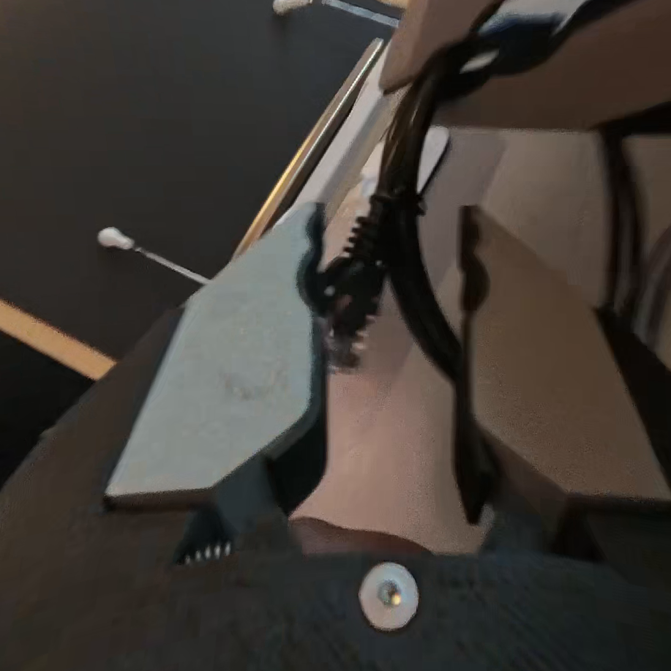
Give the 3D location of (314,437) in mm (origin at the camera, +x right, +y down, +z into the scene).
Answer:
(-2, 14, 78)

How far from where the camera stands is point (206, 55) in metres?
0.304

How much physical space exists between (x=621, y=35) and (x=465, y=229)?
5.4 centimetres

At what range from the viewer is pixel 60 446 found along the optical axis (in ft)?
0.253

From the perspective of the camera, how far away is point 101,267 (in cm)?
29.2

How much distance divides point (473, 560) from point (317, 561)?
1.7 centimetres

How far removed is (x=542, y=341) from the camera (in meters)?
0.083

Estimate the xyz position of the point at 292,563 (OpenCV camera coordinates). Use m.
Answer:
(-0.004, 0.023, 0.058)

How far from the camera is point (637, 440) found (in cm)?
6.8

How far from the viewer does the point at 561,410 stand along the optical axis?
2.88 inches

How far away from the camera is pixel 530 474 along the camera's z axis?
6.7 cm

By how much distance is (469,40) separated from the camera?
0.112 m

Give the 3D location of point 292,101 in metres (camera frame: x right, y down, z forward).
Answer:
(-0.027, -0.150, 0.299)

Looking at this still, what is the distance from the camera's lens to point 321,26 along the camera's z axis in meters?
0.305
